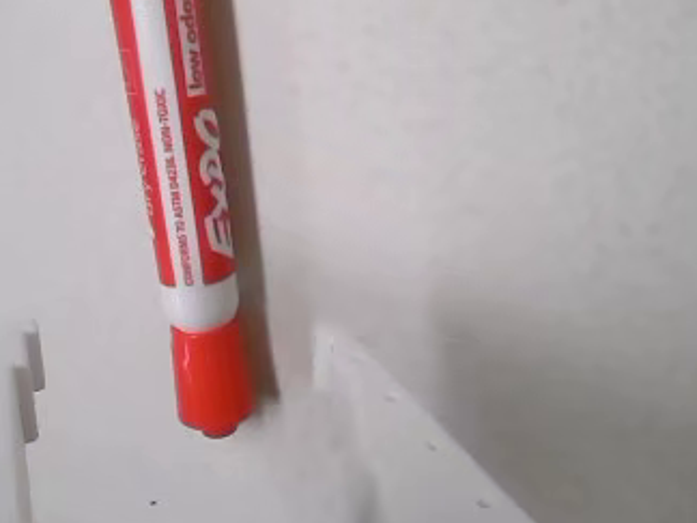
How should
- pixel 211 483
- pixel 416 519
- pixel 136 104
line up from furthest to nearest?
pixel 211 483
pixel 136 104
pixel 416 519

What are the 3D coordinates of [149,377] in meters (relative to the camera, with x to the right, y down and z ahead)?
(-0.050, 0.029, 0.183)

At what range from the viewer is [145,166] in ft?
0.477

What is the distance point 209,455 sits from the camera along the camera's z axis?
0.188 m

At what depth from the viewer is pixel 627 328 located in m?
0.159

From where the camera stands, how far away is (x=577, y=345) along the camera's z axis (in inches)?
6.38

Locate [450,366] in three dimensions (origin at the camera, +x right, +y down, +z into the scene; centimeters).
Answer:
(2.2, 2.3, 16.8)

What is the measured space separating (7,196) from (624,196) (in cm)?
13.6

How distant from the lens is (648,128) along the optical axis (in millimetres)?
145

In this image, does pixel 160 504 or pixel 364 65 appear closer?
pixel 364 65

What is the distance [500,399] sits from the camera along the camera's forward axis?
0.169 m

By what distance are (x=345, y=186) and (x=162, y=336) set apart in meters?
0.060

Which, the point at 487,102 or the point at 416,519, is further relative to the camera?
the point at 487,102

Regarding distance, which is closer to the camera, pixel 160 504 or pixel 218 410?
pixel 218 410

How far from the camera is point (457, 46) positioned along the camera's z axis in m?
0.145

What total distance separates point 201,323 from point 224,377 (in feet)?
0.047

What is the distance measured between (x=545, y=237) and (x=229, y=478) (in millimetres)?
98

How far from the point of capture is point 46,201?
0.559 ft

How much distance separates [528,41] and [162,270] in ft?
0.278

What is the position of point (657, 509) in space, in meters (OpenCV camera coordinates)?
(0.066, 0.054, 0.172)

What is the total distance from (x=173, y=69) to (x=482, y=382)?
0.093 metres

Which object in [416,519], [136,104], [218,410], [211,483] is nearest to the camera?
[416,519]

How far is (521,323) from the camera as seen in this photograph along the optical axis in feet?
0.532
